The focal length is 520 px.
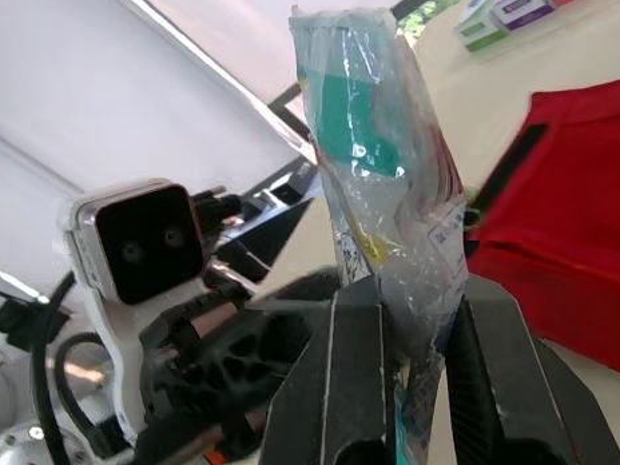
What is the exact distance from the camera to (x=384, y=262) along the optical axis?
2.92 inches

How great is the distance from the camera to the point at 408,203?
72 millimetres

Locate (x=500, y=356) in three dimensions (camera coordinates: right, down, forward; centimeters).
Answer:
(2.5, 1.6, 6.4)

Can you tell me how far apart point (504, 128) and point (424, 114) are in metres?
0.387

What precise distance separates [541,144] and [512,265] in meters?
0.108

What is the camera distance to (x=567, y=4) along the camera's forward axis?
47.0 centimetres

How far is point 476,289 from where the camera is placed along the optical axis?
0.077m

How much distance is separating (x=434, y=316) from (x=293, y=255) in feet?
1.916

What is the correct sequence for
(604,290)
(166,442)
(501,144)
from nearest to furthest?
1. (166,442)
2. (604,290)
3. (501,144)

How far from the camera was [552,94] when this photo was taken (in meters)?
0.387

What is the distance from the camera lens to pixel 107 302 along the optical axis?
212mm

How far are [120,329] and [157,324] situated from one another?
0.60 inches

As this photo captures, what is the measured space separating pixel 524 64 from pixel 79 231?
16.26 inches

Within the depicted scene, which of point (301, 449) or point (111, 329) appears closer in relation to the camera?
point (301, 449)

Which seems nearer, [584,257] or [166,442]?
[166,442]

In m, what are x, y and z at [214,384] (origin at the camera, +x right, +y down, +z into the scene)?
(-0.032, 0.051, 0.176)

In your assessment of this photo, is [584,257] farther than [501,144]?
No

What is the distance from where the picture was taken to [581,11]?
1.451 ft

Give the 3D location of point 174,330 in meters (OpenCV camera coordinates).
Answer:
(-0.051, 0.037, 0.198)

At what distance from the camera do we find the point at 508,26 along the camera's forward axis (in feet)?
1.723

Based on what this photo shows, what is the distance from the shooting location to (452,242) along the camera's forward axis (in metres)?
0.071

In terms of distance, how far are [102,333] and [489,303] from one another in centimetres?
18.0

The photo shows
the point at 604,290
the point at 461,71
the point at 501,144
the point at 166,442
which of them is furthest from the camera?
the point at 461,71
